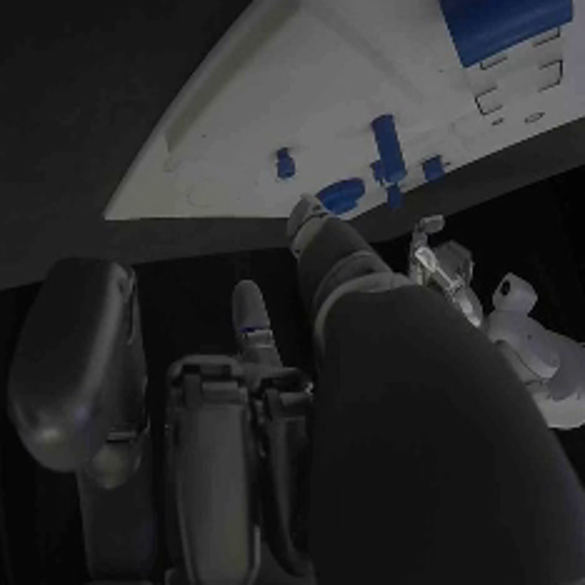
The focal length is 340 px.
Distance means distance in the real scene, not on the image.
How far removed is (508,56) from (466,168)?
30.9cm

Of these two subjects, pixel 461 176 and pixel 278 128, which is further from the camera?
pixel 461 176

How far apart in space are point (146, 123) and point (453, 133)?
0.913ft

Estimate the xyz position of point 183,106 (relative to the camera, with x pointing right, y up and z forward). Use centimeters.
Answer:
(-6.3, 8.5, 17.9)

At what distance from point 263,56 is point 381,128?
0.111 meters

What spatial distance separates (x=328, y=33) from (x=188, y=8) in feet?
0.209

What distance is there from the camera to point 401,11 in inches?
5.75

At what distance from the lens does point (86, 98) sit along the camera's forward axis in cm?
15.4

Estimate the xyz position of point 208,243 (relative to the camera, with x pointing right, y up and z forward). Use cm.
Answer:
(-11.5, 5.4, 45.8)

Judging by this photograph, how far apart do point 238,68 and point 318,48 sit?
39mm

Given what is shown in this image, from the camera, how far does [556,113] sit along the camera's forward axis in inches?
11.01

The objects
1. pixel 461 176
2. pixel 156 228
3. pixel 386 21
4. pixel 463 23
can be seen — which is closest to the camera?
pixel 463 23

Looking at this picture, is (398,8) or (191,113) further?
(191,113)

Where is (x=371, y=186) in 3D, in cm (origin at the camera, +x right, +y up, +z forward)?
(10.0, 11.1, 42.0)

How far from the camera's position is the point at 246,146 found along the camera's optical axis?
0.218 metres

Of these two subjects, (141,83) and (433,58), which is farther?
(433,58)

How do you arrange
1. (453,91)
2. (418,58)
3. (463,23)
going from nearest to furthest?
1. (463,23)
2. (418,58)
3. (453,91)

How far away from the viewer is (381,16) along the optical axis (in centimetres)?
14.9

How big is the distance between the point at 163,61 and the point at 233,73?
3.9cm

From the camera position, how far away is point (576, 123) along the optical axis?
32.8 centimetres

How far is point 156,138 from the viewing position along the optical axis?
0.200 m

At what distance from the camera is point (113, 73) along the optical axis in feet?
0.482

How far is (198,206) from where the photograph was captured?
0.320 meters
